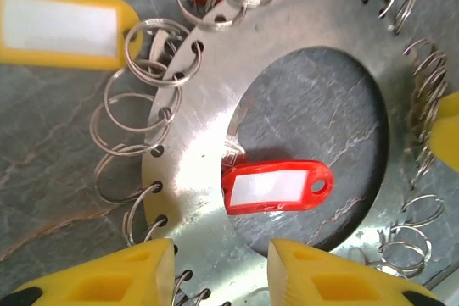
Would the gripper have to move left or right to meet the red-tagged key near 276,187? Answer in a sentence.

Relative to the end effector, the red-tagged key near 276,187 falls on the right.

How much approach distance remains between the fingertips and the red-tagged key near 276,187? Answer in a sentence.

For the fingertips to be even with the red-tagged key near 276,187, the arm must advance 3.3 cm.

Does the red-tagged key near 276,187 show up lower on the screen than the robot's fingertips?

No.

